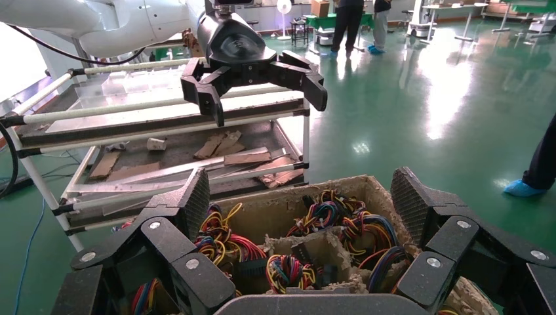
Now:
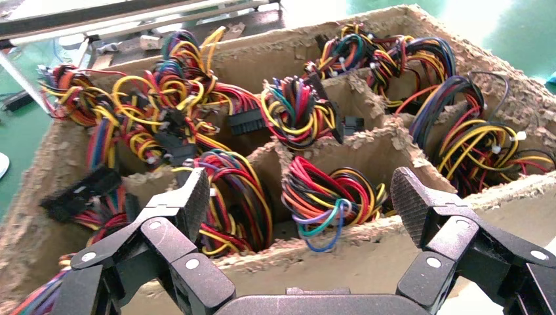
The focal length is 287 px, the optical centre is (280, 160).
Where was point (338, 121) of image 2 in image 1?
[318, 274]
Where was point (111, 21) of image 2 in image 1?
[131, 136]
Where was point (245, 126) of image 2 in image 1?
[251, 271]
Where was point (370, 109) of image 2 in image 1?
[341, 262]
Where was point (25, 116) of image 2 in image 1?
[16, 200]
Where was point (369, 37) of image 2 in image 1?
[341, 199]
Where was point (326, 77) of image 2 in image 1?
[310, 231]
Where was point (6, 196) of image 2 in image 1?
out of view
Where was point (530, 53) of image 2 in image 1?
[485, 165]
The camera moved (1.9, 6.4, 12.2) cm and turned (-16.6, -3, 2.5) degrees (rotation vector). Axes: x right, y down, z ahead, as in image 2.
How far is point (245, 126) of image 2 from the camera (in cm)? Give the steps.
Same point in image 1: (251, 271)
Lens distortion: small
With the camera's turn undone = (251, 271) rotated by (16.6, 3, -2.5) degrees = (270, 183)
Parallax in y = 183 − 126 = 57 px
Pixels from centre = 183 − 160 = 23 px
Depth = (focal length × move down − pixels from centre × move ahead) ÷ parallax = (287 × 6.4 − 23 × 12.2) ÷ 57 = (1836.8 − 280.6) ÷ 57 = 1556.2 ÷ 57 = 27.3 cm
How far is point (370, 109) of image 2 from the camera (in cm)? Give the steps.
Same point in image 1: (341, 262)
Lens distortion: small
With the camera's turn undone = (341, 262) rotated by (16.6, 3, -2.5) degrees = (356, 173)
Parallax in y = 173 − 109 = 64 px
Pixels from centre = 173 − 160 = 13 px
Depth = (focal length × move down − pixels from centre × move ahead) ÷ parallax = (287 × 6.4 − 13 × 12.2) ÷ 64 = (1836.8 − 158.6) ÷ 64 = 1678.2 ÷ 64 = 26.2 cm
